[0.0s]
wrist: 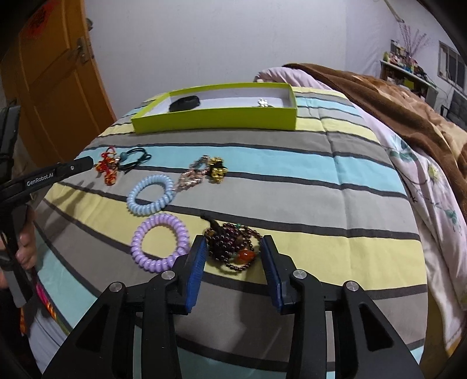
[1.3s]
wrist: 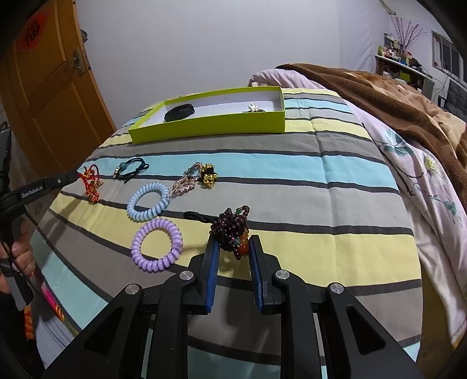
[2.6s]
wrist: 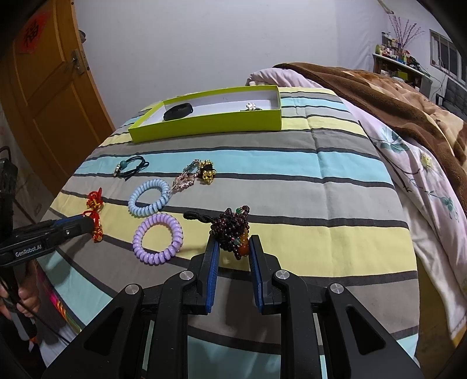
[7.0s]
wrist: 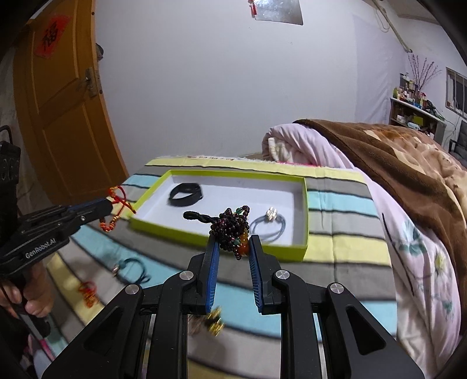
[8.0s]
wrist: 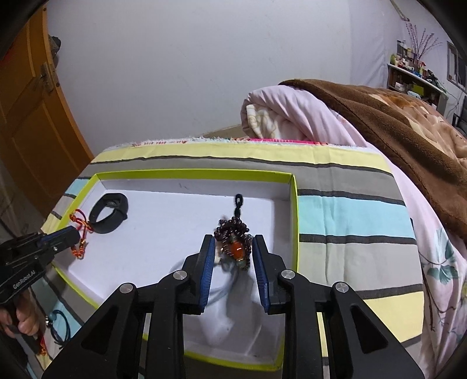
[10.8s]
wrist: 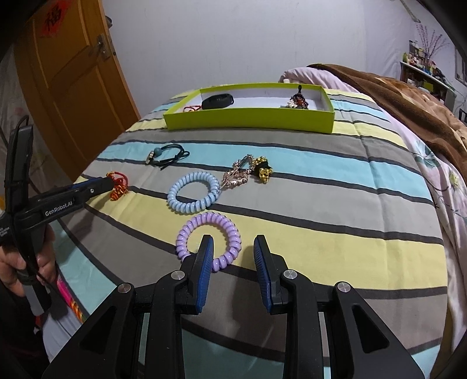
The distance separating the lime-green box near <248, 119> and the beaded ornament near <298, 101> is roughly 106 millimeters.
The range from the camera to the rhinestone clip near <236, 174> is 187 millimeters.
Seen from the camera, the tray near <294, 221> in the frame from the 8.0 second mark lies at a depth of 128 millimeters.
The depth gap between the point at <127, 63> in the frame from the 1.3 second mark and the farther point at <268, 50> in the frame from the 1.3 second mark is 192 millimeters.
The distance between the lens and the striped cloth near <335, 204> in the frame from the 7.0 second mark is 276 millimeters.
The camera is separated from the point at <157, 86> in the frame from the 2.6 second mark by 1067 millimeters.
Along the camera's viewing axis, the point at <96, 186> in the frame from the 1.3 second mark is 222 millimeters out.
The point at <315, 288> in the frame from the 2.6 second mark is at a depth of 68 millimeters.
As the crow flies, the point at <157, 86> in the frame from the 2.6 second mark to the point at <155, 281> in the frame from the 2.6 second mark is 1374 millimeters.
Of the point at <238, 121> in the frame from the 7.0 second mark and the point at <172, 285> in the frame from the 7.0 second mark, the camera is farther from the point at <238, 121> in the frame from the 7.0 second mark.
